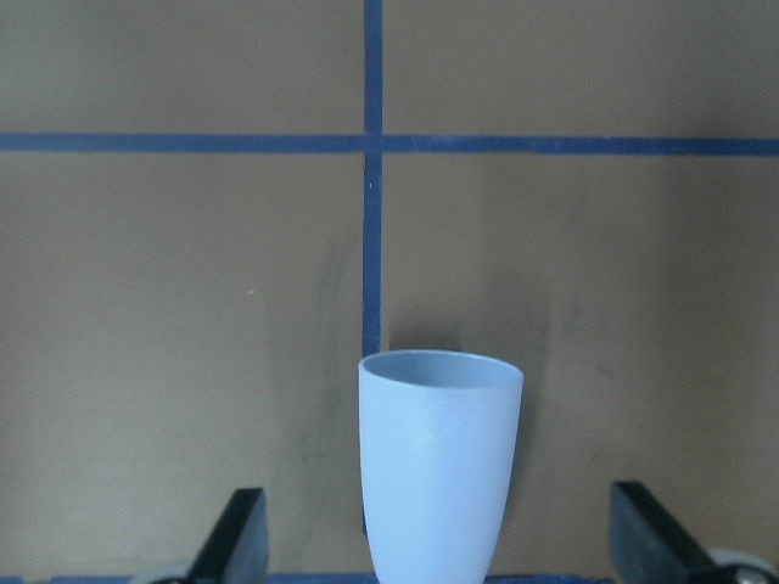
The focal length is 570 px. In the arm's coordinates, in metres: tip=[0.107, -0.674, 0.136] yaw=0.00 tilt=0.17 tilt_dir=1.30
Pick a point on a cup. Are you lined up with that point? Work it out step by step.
Cup: pixel (438, 481)
Spot straight below the gripper: (413, 441)
Error right in the image ≈ 0.011 m
Error up in the image ≈ -0.018 m
Image right, in the arm's axes = (cos(yaw), sin(yaw)) = (cos(0.00), sin(0.00)) = (1.000, 0.000)
Image up, in the arm's axes = (-sin(yaw), cos(yaw)) = (0.000, 1.000)
Move = error right × image right + error up × image up = 0.011 × (1.000, 0.000) + (-0.018) × (0.000, 1.000) = (0.011, -0.018) m
Target = tip + move = (0.107, -0.674) + (0.011, -0.018) = (0.118, -0.692) m
Length of the move = √(0.011² + (-0.018)²) = 0.021 m
Lined up (within 0.02 m)? 0.021 ≥ 0.02, so no
